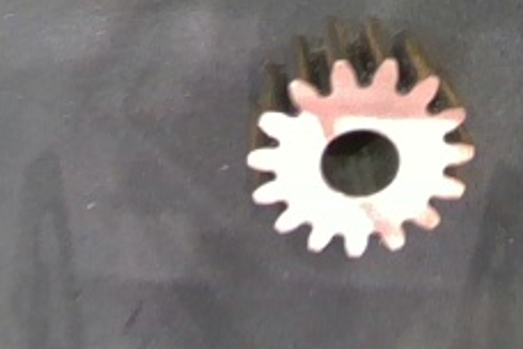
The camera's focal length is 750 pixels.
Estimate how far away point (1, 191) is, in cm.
17.7
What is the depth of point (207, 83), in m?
0.162
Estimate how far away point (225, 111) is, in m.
0.165
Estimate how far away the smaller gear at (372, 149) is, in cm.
14.5
